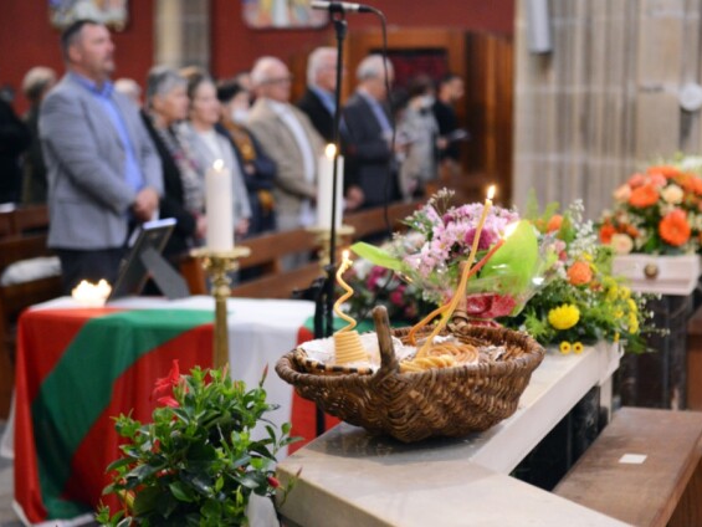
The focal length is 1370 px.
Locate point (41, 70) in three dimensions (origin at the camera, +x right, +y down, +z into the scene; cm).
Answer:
(-204, -127, 902)

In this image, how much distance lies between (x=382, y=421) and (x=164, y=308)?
2.18m

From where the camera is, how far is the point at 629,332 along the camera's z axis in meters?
3.11

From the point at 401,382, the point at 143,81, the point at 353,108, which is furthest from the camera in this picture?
the point at 143,81

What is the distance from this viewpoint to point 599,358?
9.83 feet

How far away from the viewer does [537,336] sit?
2901 millimetres

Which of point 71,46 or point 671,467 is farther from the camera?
point 71,46

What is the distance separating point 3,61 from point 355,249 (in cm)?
1095

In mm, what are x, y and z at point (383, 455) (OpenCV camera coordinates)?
(50, 298, 2121)

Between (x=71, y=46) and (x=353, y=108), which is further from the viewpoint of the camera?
(x=353, y=108)

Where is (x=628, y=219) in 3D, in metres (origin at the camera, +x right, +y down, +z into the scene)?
(0.91, -0.14, 4.47)

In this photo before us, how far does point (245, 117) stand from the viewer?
26.8 feet

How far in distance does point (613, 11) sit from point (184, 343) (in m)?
3.65

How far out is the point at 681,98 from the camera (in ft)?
21.9

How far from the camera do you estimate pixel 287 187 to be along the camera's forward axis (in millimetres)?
7320

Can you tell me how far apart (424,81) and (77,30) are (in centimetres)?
526

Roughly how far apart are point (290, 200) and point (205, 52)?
506 centimetres

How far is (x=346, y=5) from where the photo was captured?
3131mm

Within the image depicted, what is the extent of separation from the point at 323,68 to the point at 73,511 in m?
4.32

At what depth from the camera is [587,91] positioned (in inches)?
275

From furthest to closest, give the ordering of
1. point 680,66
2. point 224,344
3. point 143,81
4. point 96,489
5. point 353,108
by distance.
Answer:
point 143,81 → point 353,108 → point 680,66 → point 96,489 → point 224,344

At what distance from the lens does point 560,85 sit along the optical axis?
7026 mm

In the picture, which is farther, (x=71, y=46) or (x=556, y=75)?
(x=556, y=75)
